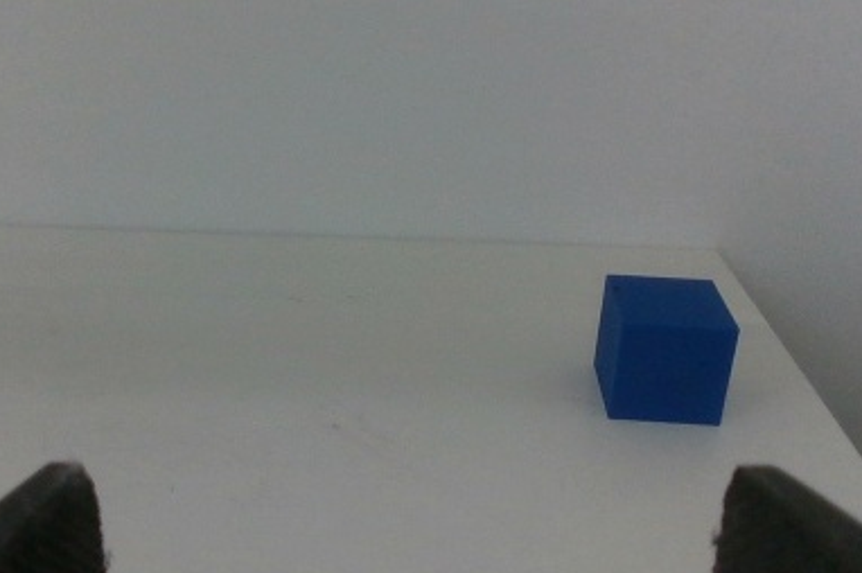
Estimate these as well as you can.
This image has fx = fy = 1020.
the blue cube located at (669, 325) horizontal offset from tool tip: Right: 13.3 cm
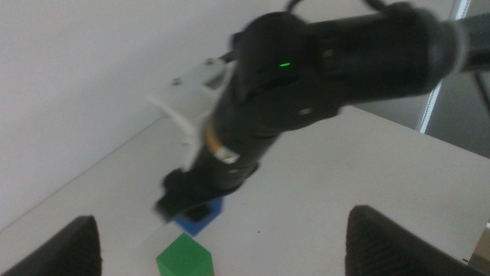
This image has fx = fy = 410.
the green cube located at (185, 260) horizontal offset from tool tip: Left: 3.7 cm
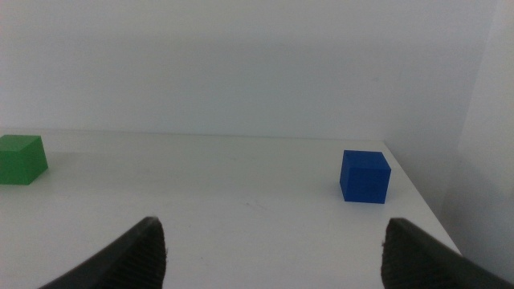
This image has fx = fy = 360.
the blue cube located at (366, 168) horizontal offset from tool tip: Right: 13.3 cm
